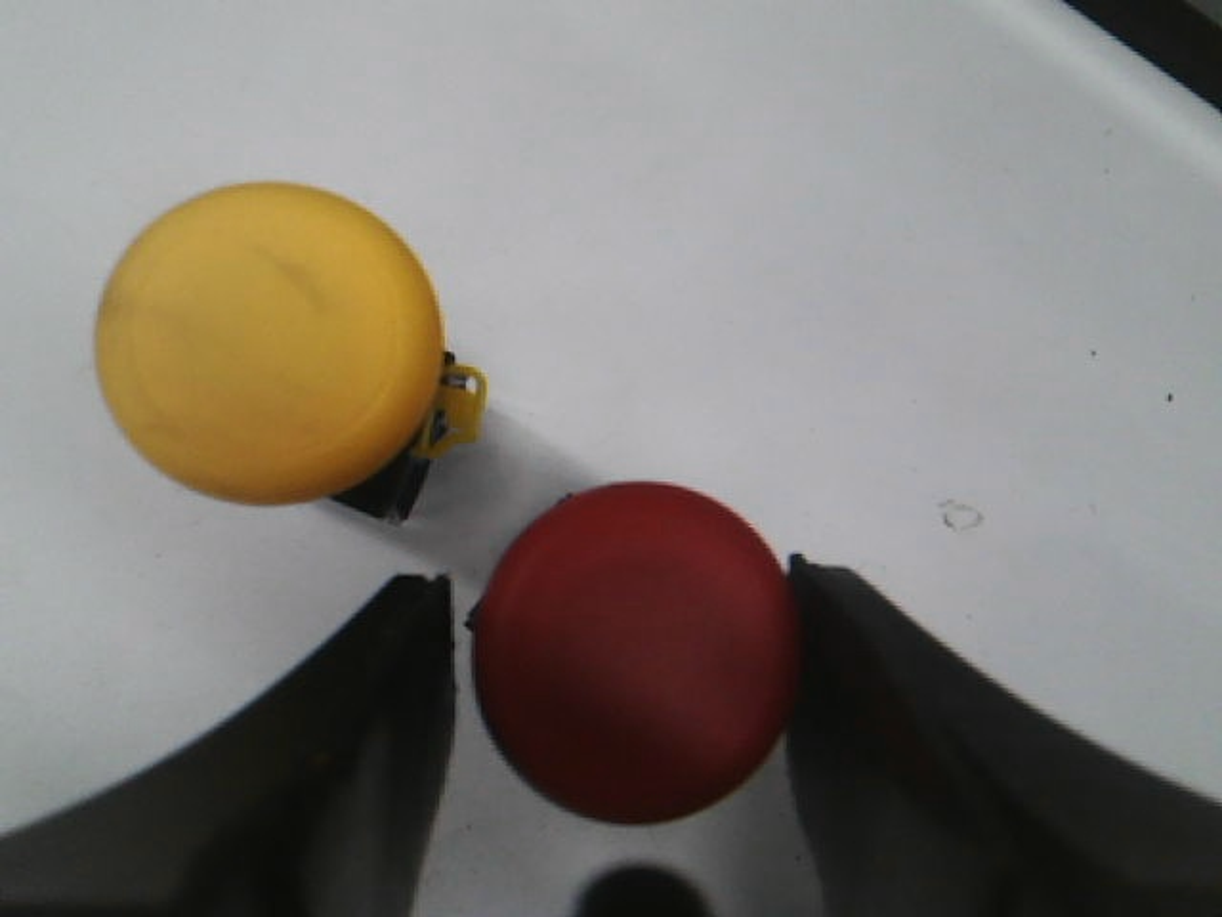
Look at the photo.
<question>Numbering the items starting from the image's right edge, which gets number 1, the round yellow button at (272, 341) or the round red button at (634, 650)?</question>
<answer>the round red button</answer>
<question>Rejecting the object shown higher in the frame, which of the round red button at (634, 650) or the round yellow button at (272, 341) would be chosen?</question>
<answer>the round red button</answer>
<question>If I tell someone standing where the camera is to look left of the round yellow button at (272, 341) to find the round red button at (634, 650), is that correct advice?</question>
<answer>no</answer>
